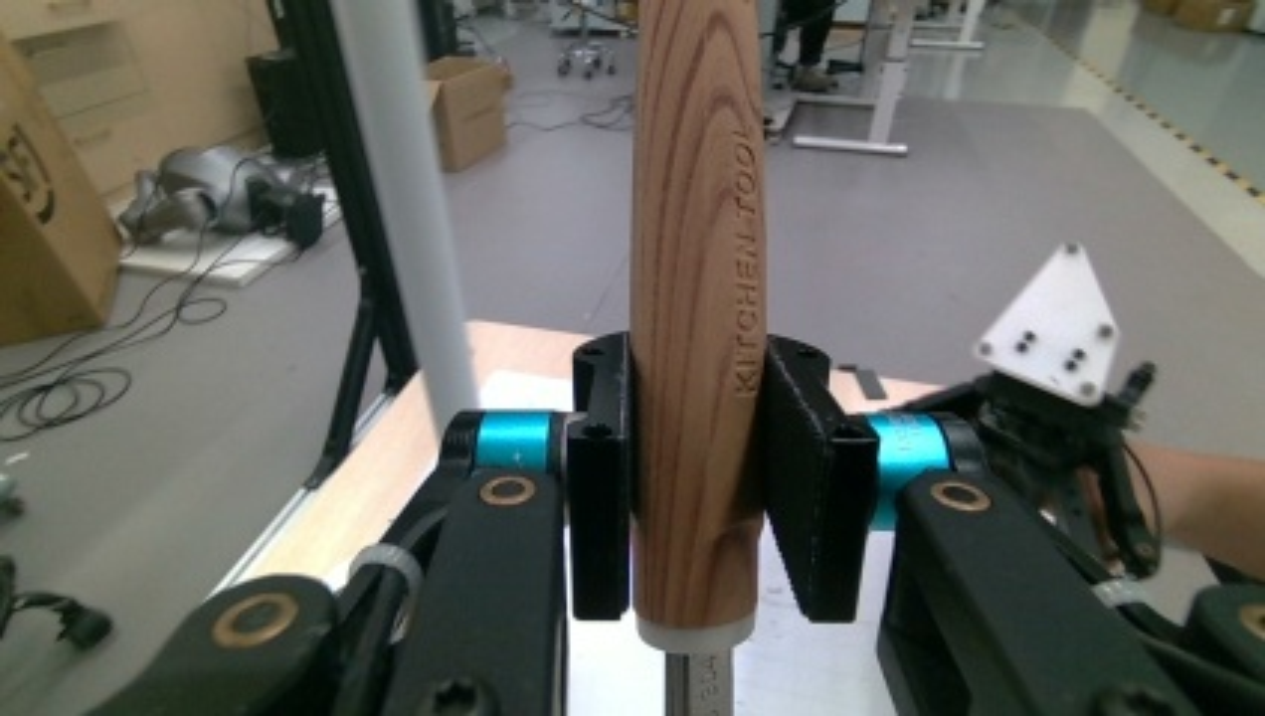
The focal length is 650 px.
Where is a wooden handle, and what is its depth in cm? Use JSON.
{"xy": [699, 120], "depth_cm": 9.1}
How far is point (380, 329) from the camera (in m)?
1.440
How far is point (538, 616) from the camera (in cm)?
5.4
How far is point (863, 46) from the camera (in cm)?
362.6
